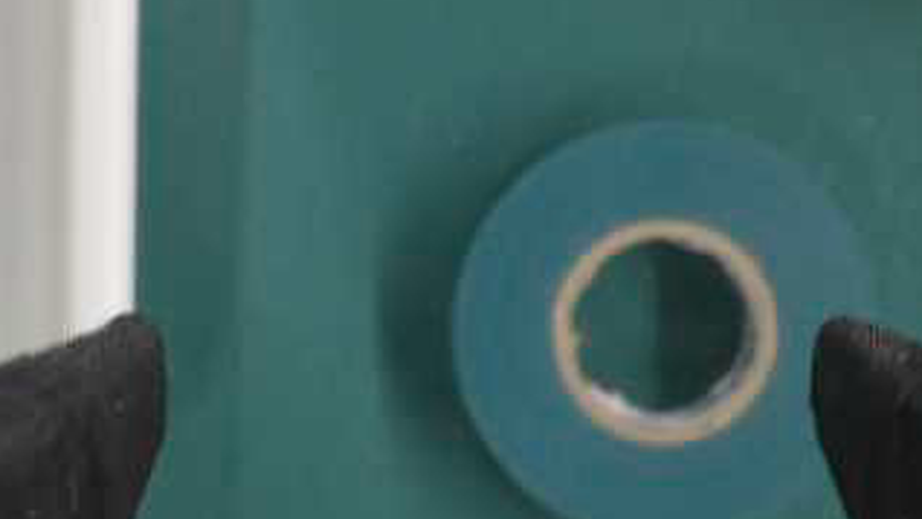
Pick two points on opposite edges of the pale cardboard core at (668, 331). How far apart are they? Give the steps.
Real span ≈ 3.7 cm
Opposite edges: (554, 351), (774, 314)
Span in pixels = √((774 − 554)² + (351 − 314)²) = 223 px
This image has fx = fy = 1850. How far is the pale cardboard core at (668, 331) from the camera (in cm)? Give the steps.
Depth = focal length × real span / span in pixels = 1850 × 3.7 / 223 = 30.7 cm
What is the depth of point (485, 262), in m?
0.314
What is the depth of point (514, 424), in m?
0.309
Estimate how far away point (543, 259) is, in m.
0.313
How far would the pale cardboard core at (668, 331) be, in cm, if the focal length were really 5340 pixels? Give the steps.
Depth = focal length × real span / span in pixels = 5340 × 3.7 / 223 = 88.6 cm
